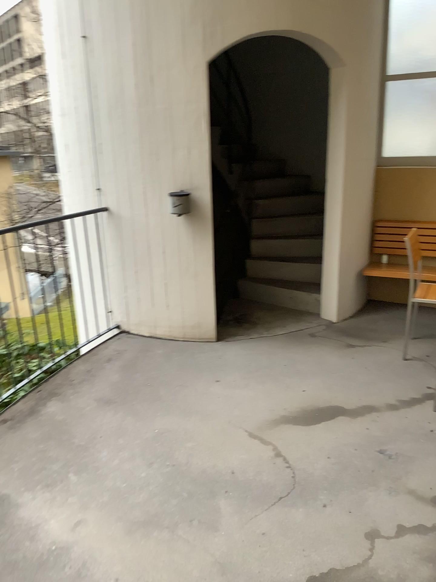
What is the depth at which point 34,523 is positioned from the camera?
1.94 metres

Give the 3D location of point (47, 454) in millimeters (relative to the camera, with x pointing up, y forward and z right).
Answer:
(-836, 2375, -834)

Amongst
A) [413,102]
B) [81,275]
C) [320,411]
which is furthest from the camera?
[413,102]

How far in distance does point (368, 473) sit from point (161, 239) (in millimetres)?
2146

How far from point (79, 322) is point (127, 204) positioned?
3.62 ft

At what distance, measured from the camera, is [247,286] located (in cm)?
478

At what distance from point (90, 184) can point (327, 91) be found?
194cm

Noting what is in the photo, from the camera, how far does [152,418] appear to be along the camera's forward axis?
2.68 meters

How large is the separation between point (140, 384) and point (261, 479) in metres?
1.17

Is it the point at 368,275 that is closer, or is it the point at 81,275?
the point at 81,275

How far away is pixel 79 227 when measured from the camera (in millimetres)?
3918

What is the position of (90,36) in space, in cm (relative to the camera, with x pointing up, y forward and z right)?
(174, 339, -89)

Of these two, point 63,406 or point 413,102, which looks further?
point 413,102

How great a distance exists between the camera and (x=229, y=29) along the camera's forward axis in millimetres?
3203

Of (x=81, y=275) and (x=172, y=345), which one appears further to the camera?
(x=81, y=275)

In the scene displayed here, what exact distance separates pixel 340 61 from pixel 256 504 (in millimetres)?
3176

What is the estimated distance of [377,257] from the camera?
446cm

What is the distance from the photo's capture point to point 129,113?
3.39 m

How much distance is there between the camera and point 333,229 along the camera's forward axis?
13.1ft

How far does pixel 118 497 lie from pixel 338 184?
2948 mm

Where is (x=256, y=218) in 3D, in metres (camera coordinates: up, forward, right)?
(0.68, 4.93, 0.40)

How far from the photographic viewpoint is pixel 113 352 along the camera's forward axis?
3.58 metres

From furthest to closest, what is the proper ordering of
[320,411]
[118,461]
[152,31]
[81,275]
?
[81,275]
[152,31]
[320,411]
[118,461]
